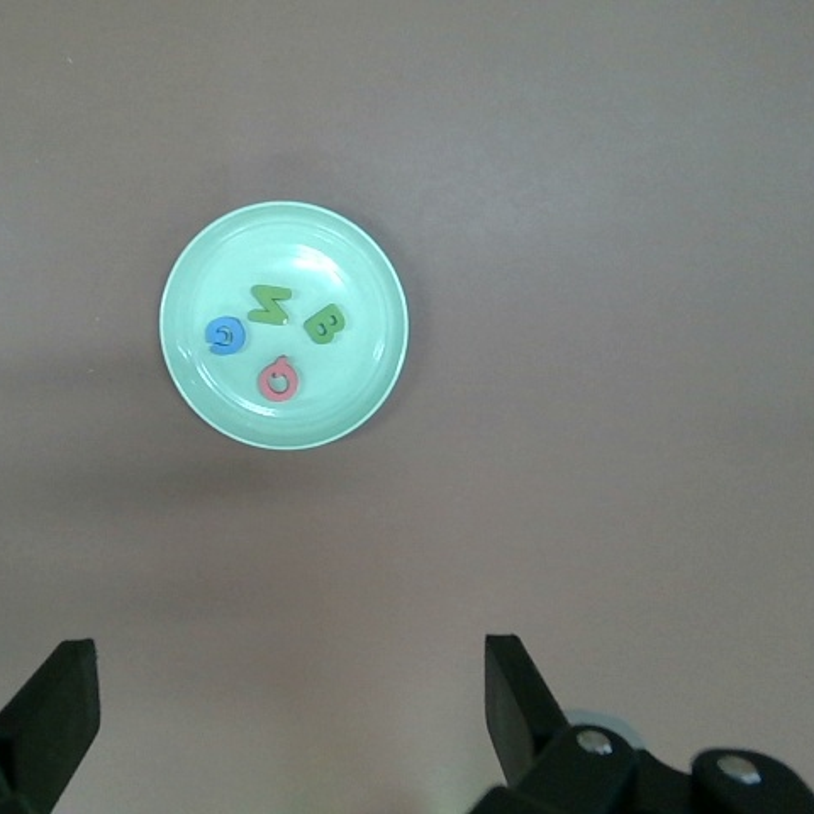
Tell me how far the end effector's fingertips are from the pale green plate located at (348, 399). (Unit: m) Return JSON. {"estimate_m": 0.394}
